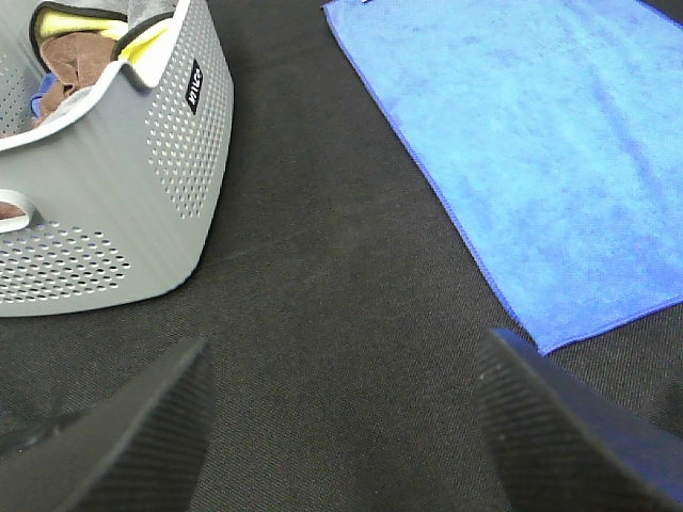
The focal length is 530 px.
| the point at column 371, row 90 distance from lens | 57 cm |
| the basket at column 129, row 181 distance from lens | 35 cm |
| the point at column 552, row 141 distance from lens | 49 cm |
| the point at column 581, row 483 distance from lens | 7 cm |
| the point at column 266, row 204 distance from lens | 50 cm |
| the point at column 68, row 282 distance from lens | 39 cm |
